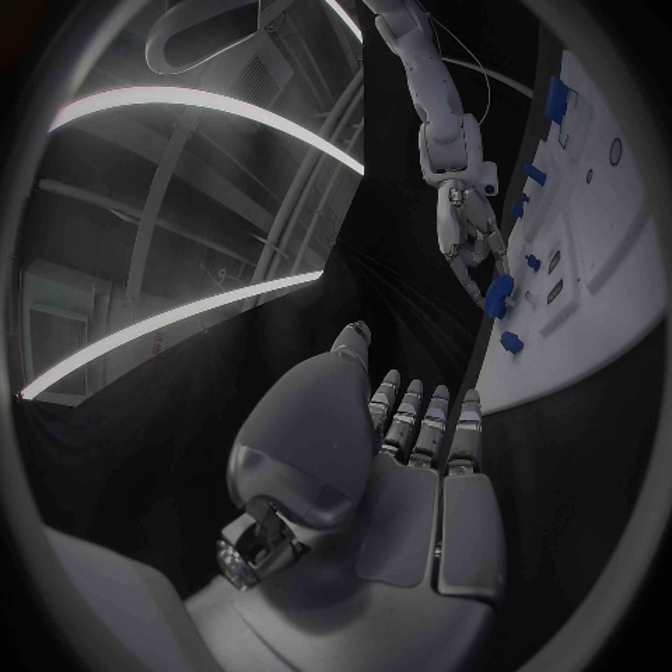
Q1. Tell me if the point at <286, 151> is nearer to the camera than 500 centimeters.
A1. Yes

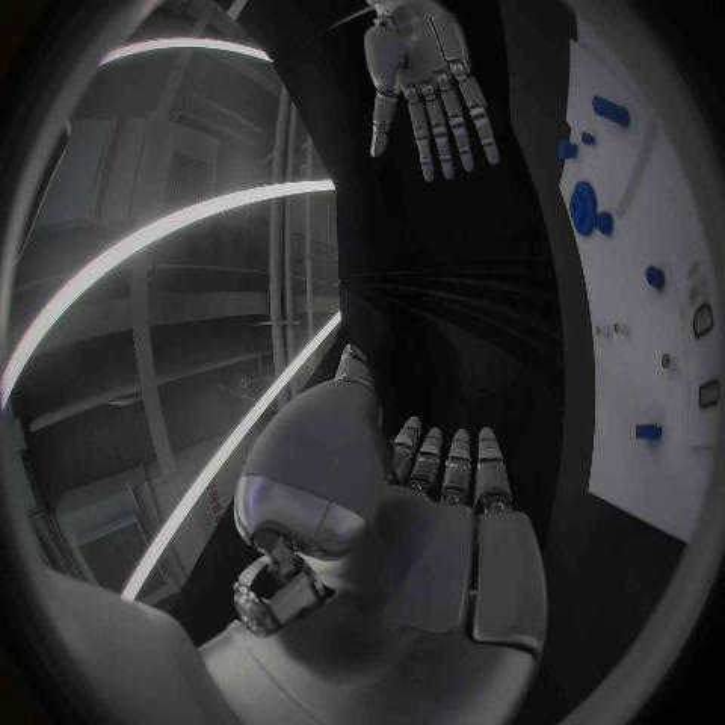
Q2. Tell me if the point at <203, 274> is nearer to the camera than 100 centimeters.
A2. No

